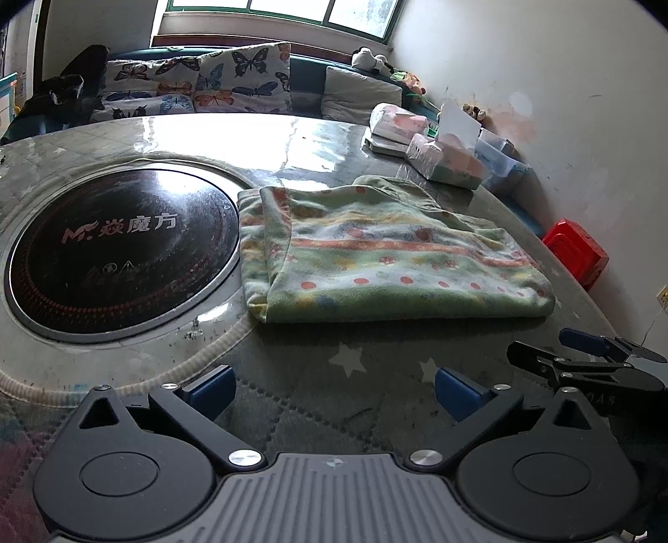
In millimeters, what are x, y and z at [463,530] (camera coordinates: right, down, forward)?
(21, 40, 38)

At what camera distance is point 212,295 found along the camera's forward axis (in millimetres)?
201

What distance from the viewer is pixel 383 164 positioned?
453mm

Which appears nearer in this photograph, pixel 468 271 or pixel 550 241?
pixel 468 271

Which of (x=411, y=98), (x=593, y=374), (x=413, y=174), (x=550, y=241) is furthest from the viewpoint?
(x=411, y=98)

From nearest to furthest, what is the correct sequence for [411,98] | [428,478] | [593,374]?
[428,478], [593,374], [411,98]

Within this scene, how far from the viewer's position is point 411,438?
16.3cm

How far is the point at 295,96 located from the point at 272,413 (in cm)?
201.2

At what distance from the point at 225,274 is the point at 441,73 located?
253.1 centimetres

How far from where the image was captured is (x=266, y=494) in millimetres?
48

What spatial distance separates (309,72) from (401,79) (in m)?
0.806

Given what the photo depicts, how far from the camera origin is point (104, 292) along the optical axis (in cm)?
17.2

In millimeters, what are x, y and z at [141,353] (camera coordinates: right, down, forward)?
(-113, 35, 152)

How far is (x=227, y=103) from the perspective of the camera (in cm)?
138.2

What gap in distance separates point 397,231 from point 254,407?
0.188 meters

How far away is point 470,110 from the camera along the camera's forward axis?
5.451ft

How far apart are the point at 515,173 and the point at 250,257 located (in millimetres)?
1752

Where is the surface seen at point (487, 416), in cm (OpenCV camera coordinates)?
(4.3, 3.5, 7.5)

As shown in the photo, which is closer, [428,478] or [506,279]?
[428,478]

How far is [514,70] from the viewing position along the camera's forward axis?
1.343m

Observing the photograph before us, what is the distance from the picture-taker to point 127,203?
240 millimetres

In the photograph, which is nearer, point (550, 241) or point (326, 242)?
point (326, 242)

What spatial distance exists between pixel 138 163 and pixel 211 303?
0.246 metres
